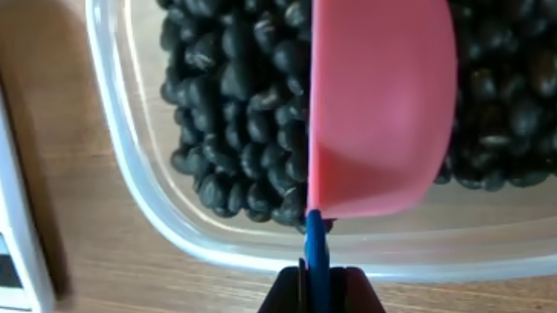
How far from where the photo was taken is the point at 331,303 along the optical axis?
0.083 metres

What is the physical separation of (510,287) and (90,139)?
22.7 centimetres

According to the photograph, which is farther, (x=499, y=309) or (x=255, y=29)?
(x=499, y=309)

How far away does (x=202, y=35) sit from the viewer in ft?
0.499

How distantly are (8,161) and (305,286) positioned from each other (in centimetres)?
28.2

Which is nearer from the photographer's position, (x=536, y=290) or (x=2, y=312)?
(x=536, y=290)

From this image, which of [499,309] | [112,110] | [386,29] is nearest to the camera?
[386,29]

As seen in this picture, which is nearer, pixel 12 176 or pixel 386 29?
pixel 386 29

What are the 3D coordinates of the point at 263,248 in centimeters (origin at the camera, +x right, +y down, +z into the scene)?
(-0.4, 2.7, 15.1)

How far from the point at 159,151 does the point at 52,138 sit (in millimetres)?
168

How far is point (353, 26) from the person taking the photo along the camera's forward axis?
0.107 m

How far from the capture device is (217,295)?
26.6cm

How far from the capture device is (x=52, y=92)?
11.70 inches

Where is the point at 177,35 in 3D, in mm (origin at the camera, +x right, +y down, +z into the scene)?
(-32, -39, 158)

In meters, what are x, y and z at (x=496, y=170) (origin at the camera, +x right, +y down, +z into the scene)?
(0.058, 0.004, 0.126)

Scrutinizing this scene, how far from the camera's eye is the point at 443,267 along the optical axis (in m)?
0.120

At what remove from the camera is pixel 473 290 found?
19.1cm

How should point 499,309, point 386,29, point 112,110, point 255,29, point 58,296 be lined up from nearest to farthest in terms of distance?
1. point 386,29
2. point 255,29
3. point 112,110
4. point 499,309
5. point 58,296

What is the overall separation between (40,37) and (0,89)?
5.4cm

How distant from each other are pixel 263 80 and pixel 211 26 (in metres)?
0.025

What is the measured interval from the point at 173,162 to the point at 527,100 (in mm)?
110

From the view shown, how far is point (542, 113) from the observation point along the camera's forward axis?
114mm

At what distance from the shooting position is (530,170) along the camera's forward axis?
0.403ft
